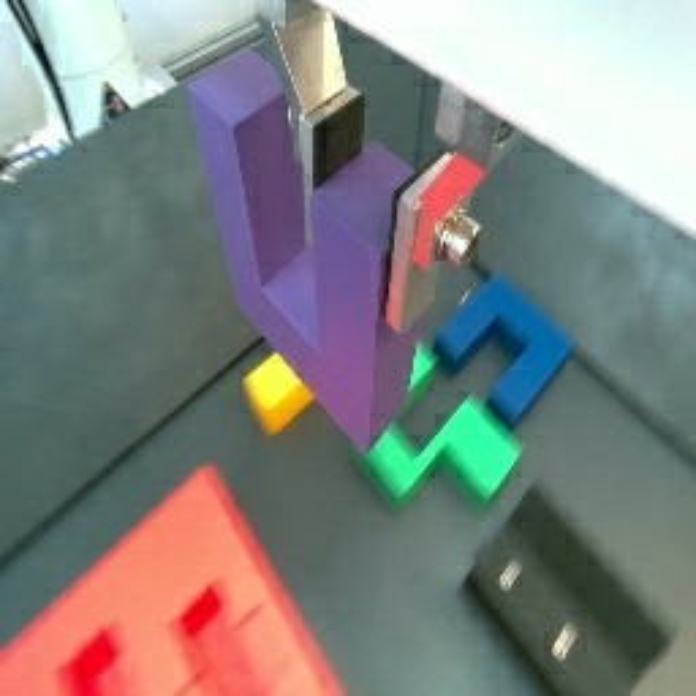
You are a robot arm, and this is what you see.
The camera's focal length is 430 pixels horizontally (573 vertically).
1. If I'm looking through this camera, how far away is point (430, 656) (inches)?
Its depth is about 13.0 inches.
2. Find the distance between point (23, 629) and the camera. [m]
Its depth is about 0.346 metres.
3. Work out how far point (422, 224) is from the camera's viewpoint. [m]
About 0.118 metres.
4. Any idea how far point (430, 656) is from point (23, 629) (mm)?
Straight line: 331 millimetres.
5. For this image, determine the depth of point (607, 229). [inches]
About 16.3 inches from the camera.
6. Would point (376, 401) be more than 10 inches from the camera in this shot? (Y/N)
N.
